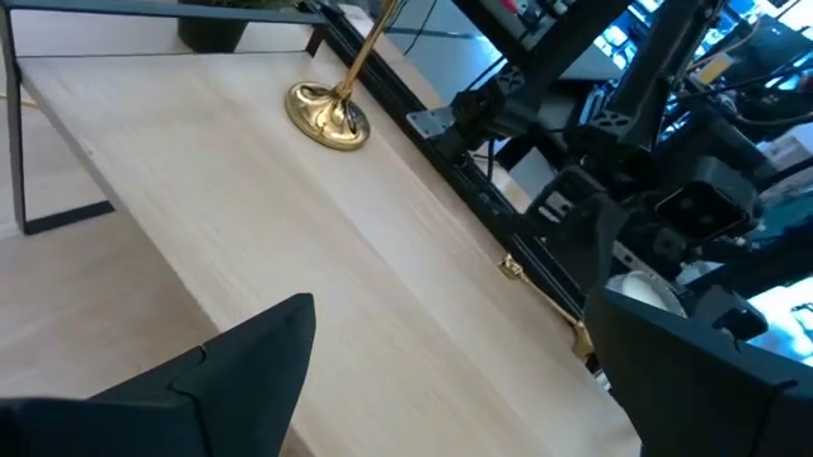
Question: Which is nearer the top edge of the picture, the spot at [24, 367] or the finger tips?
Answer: The finger tips.

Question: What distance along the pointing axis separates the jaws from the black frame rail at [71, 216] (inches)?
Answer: 8.0

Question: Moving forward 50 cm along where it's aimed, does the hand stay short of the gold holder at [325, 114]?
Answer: Nope.

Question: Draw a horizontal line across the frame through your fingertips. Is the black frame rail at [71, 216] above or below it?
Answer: Above.

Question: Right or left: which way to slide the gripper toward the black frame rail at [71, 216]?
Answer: left

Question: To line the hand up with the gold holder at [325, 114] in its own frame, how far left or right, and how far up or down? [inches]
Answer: 2.8 left, 1.3 up

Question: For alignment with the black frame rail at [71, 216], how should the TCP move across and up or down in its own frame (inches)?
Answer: 10.7 left, 1.6 down

